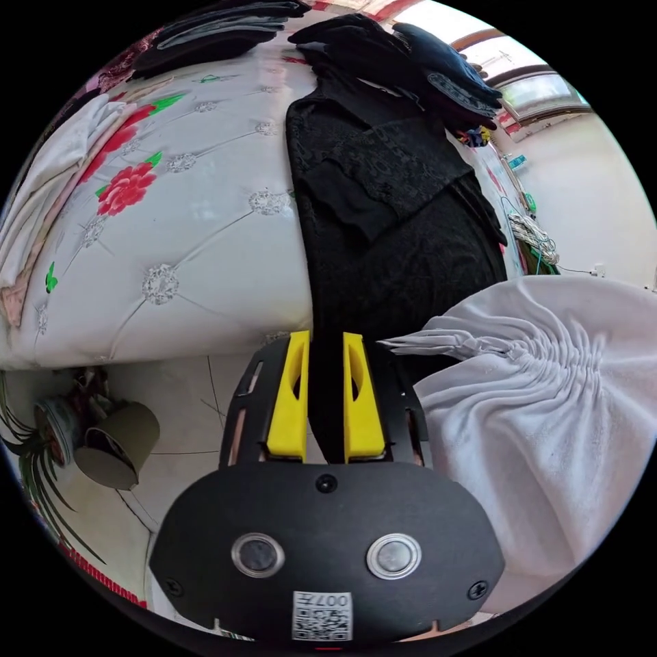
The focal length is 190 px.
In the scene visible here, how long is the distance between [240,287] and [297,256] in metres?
0.06

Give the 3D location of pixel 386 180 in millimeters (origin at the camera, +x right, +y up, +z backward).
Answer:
(81, 225, -225)

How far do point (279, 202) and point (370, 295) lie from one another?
0.14 meters

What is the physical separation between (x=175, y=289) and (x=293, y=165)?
183 millimetres

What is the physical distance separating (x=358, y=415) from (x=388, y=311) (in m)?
0.16

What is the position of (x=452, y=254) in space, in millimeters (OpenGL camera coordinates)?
(203, 131, -270)

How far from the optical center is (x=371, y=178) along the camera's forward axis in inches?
8.36

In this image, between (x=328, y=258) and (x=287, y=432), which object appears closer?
(x=287, y=432)

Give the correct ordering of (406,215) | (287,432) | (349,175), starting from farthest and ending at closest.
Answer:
1. (406,215)
2. (349,175)
3. (287,432)

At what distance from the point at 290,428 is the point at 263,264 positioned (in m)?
0.14

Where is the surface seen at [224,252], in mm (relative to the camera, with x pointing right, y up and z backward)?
(-93, 70, -144)

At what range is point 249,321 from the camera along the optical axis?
164mm

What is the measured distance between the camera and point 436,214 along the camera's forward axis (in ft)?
0.89

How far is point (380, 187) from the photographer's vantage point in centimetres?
21.8

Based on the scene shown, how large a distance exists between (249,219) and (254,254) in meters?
0.04

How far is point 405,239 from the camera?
0.23m

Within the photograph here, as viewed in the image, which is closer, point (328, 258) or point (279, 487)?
point (279, 487)

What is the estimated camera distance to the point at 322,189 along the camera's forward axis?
180mm

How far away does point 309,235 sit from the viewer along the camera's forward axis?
17.3 centimetres

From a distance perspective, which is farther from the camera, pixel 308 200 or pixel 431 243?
pixel 431 243

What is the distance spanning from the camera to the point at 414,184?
249mm

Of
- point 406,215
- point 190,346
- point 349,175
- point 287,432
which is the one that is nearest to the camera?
point 287,432

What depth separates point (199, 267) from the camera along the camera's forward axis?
136 mm
